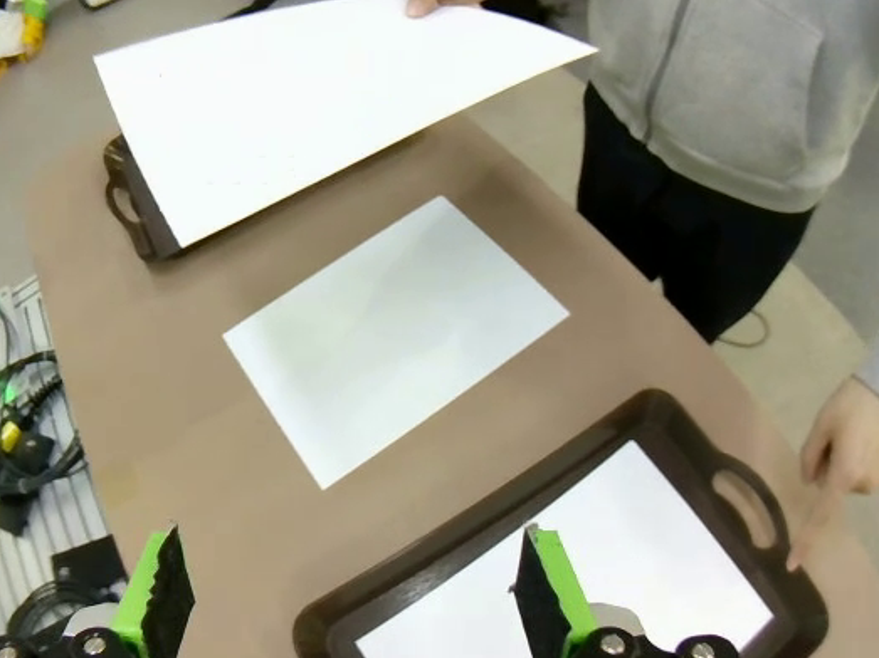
**The sheet at [368, 346], length end to end? Report lengths in centimetres.**
29.3

